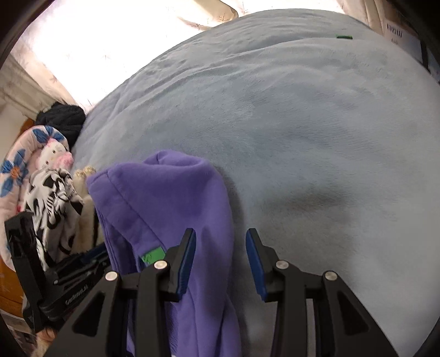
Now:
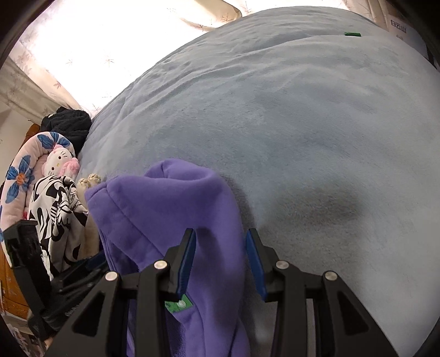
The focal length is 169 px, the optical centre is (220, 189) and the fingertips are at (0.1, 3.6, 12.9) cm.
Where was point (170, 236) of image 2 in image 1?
[164, 218]
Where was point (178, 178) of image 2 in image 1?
[174, 165]
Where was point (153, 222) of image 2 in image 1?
[149, 203]
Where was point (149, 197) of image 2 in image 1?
[147, 181]
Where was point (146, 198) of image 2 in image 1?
[144, 182]
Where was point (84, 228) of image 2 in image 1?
[79, 216]
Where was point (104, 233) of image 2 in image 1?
[103, 215]
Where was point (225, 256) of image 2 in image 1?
[217, 245]
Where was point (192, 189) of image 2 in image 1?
[185, 174]
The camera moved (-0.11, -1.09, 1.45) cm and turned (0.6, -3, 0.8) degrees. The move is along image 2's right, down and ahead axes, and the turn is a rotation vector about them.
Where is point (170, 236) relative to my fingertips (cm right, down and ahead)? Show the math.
Match in image 1: (164, 218)
Lens distortion: small
Without the rotation = (164, 218) rotated by (-0.6, 3, -0.8) degrees = (174, 220)
Parallax in y = 220 − 236 = -16 px
Pixels from centre = 220 − 189 = 31 px
Depth = (focal length × move down − pixels from centre × move ahead) / parallax = (169 × (-1.09) − 31 × 1.45) / (-16) = (-184.21 − 44.95) / (-16) = -229.16 / (-16) = 14.3 cm
Right of the camera ≈ -4.5 cm
Down from the camera ≈ 4.3 cm
From the fingertips = (right, down, depth) − fingertips = (-4.5, 4.3, 14.3) − (0.1, 3.6, 12.9) = (-4.6, 0.7, 1.4) cm
Between the fingers? maybe
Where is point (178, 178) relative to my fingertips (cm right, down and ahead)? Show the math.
Match in image 1: (174, 165)
Lens distortion: small
Without the rotation = (174, 165) rotated by (-0.6, 3, -0.8) degrees = (183, 168)
Parallax in y = 168 − 178 = -10 px
Pixels from centre = 168 − 189 = -21 px
Depth = (focal length × move down − pixels from centre × move ahead) / parallax = (169 × (-1.09) − (-21) × 1.45) / (-10) = (-184.21 − (-30.45)) / (-10) = -153.76 / (-10) = 15.4 cm
Right of the camera = (x − centre x) × depth / focal length = (178 − 220) × 15.4 / 169 = -3.8 cm
Down from the camera = (y − centre y) × depth / focal length = (178 − 189) × 15.4 / 169 = -1.0 cm
From the fingertips = (right, down, depth) − fingertips = (-3.8, -1.0, 15.4) − (0.1, 3.6, 12.9) = (-3.9, -4.6, 2.5) cm
Between the fingers? no
